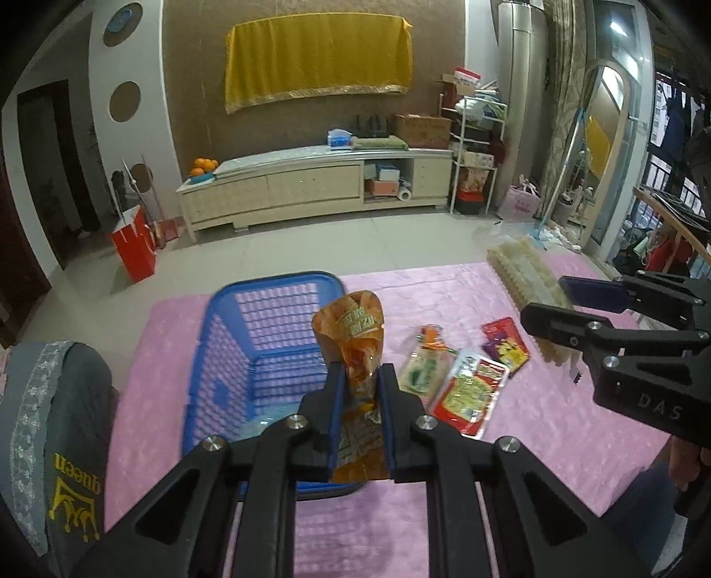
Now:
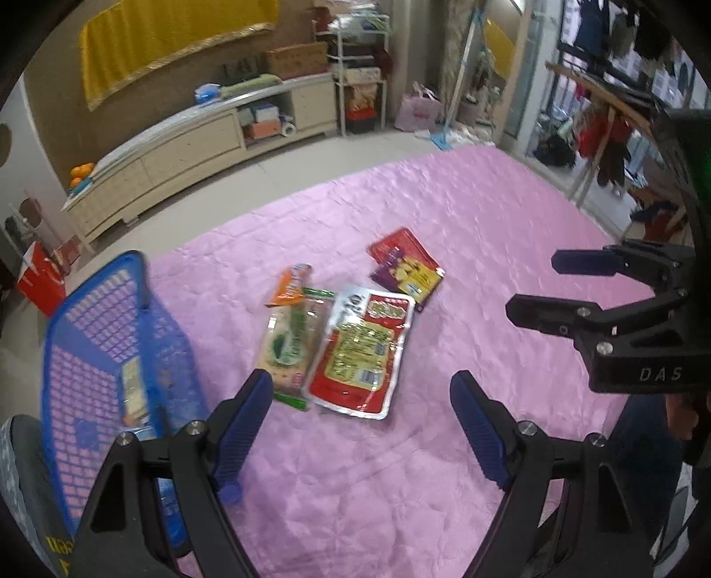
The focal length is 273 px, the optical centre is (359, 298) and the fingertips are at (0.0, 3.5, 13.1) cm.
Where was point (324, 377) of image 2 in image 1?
[441, 406]
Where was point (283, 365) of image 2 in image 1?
[416, 391]
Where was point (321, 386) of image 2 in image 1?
[440, 411]
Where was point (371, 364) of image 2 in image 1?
[474, 405]
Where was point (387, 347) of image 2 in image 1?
[486, 396]
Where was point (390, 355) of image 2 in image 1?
[487, 402]
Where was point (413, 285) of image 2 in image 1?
[510, 359]
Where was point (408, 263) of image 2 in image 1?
[509, 343]
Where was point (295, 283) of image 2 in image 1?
[440, 337]
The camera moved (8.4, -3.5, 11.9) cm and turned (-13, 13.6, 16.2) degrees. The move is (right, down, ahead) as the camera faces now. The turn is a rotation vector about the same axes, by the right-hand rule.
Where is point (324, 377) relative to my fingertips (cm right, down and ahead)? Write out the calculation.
Same point in image 1: (441, 406)
Lens distortion: too large to triangulate
Depth ≈ 24.3 cm
Right of the camera ≈ -3.3 cm
Down from the camera ≈ 7.3 cm
From the fingertips = (right, down, depth) - fingertips = (-3.3, 7.3, 24.3) - (0.0, 3.5, 13.1) = (-3.3, 3.8, 11.2) cm
Between the fingers? no
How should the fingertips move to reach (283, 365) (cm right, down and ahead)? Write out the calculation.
Same point in image 1: (416, 391)
Lens distortion: too large to triangulate
Depth ≈ 24.9 cm
Right of the camera ≈ -7.4 cm
Down from the camera ≈ 6.4 cm
From the fingertips = (right, down, depth) - fingertips = (-7.4, 6.4, 24.9) - (0.0, 3.5, 13.1) = (-7.4, 2.9, 11.8) cm
Between the fingers? no
